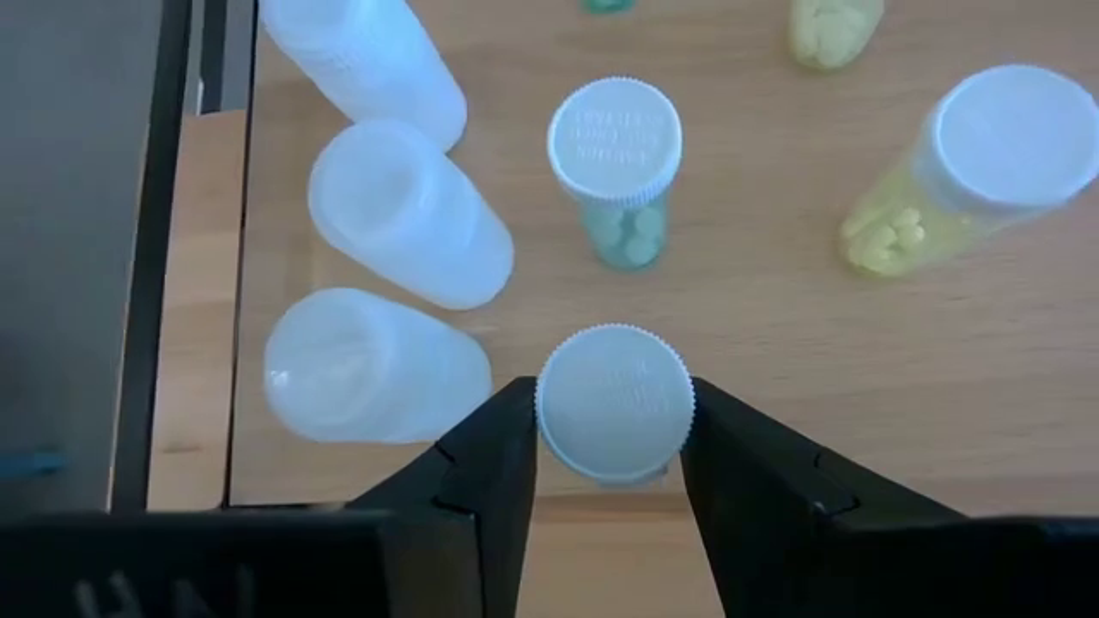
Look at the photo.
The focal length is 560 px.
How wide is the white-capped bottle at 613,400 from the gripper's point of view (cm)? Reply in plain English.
The real width of the white-capped bottle at 613,400 is roughly 2.7 cm.
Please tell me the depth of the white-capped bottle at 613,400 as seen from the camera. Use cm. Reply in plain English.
The range from the camera to the white-capped bottle at 613,400 is 9.4 cm.
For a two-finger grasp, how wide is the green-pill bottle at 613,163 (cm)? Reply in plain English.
Width-wise, the green-pill bottle at 613,163 comes in at 2.5 cm.
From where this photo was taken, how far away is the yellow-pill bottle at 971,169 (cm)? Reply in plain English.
The distance between the camera and the yellow-pill bottle at 971,169 comes out to 9.6 cm.
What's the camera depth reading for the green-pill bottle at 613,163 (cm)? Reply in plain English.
From where the picture was taken, the green-pill bottle at 613,163 is about 10.8 cm away.
